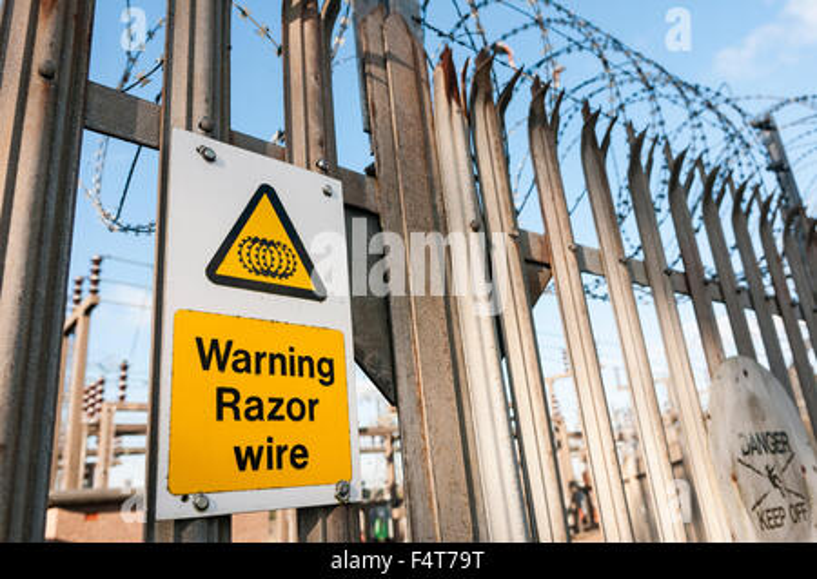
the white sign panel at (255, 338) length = 380 millimetres.
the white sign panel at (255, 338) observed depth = 865 millimetres.
